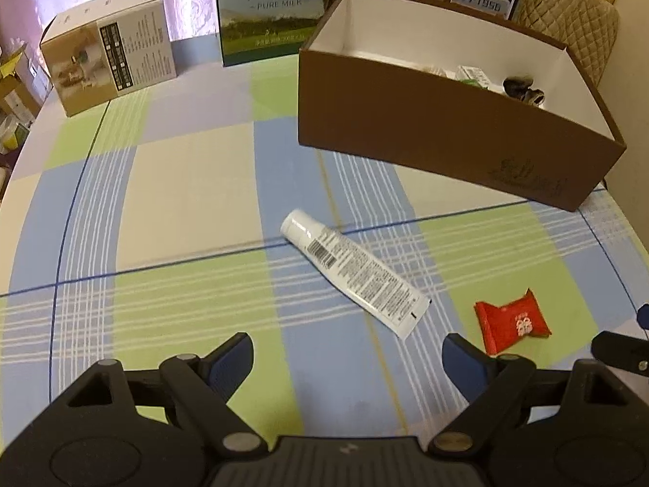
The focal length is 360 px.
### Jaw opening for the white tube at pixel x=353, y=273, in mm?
41 millimetres

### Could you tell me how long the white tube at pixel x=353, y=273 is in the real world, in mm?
140 millimetres

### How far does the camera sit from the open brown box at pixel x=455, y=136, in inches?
13.0 inches

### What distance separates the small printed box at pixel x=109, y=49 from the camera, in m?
0.342 metres

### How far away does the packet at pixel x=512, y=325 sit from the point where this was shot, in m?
0.275 metres

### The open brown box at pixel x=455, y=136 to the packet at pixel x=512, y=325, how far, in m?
0.185 metres

